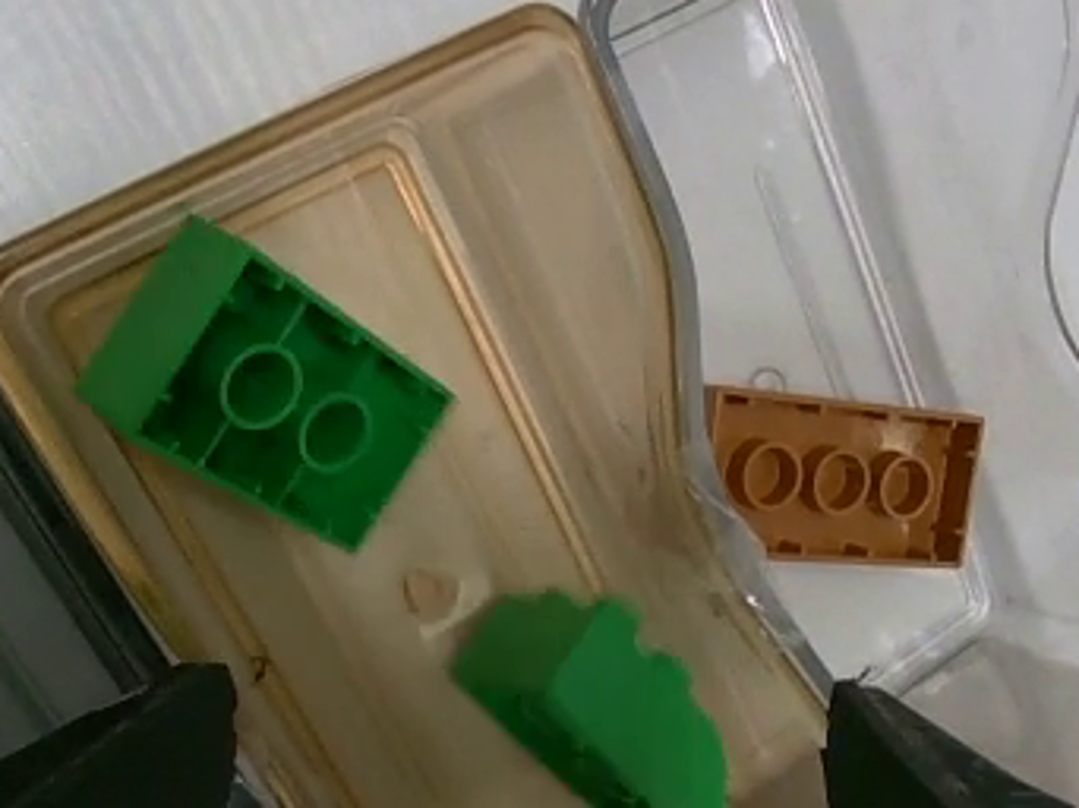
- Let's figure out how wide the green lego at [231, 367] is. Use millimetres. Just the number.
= 30
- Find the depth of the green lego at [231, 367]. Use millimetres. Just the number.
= 171
